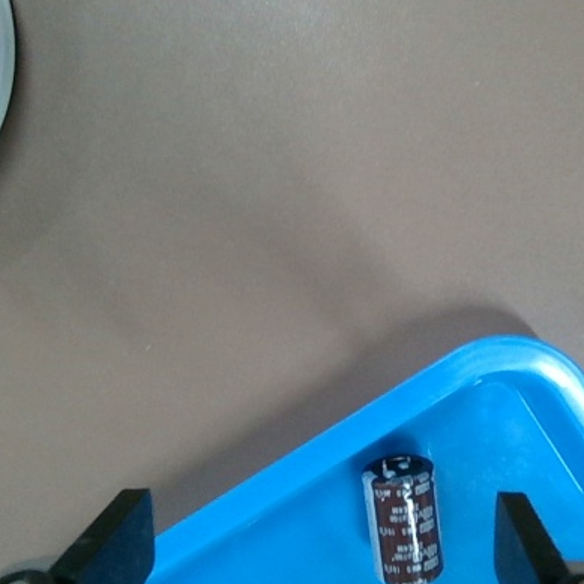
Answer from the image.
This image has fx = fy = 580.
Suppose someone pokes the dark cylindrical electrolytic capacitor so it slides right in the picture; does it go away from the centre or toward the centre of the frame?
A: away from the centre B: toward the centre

A

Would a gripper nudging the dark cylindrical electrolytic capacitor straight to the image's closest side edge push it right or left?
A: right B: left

A

